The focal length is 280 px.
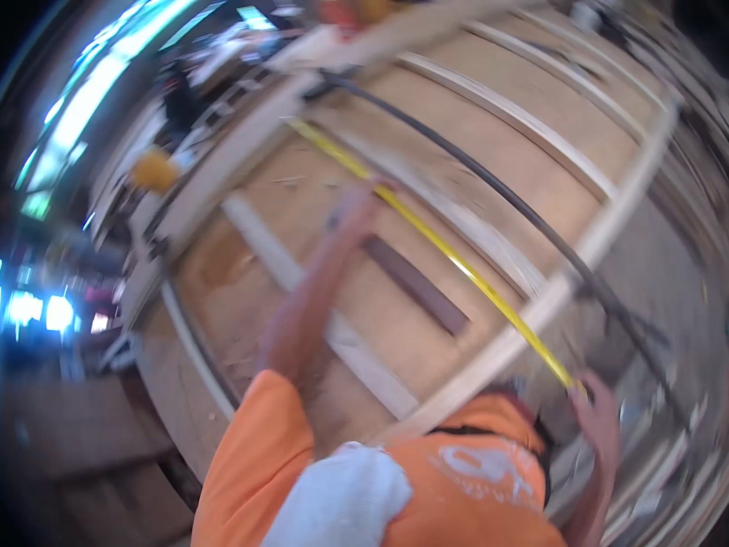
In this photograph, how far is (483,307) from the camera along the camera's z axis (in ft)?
1.497

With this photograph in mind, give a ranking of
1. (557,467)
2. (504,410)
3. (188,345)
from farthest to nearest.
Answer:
1. (557,467)
2. (188,345)
3. (504,410)

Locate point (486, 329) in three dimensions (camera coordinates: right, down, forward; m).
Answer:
(0.209, 0.095, 0.442)

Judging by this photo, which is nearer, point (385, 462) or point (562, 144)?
point (385, 462)

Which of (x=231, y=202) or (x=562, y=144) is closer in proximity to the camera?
(x=562, y=144)

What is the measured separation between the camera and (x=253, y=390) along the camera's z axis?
0.951 ft

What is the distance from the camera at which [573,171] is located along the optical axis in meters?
0.435

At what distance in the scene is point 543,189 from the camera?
461mm

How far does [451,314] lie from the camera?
1.400ft

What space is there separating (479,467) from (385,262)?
36.6 cm

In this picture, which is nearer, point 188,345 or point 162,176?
point 188,345

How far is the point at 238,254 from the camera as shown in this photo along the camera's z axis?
585mm

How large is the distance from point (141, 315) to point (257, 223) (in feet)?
1.825

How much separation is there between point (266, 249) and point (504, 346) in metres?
0.485

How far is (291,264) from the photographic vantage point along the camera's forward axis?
527 millimetres

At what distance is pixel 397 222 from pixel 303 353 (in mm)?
292

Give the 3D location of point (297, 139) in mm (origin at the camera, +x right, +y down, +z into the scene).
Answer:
(-162, -317, 598)

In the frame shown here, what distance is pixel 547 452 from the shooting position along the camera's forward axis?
376 mm

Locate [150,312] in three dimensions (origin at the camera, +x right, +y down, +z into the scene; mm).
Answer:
(-677, 106, 684)

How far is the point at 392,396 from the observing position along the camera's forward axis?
1.358 feet

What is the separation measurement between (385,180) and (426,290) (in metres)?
0.221

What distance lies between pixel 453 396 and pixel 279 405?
0.263 m

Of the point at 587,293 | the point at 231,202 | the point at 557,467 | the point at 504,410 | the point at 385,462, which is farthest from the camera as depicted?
the point at 557,467
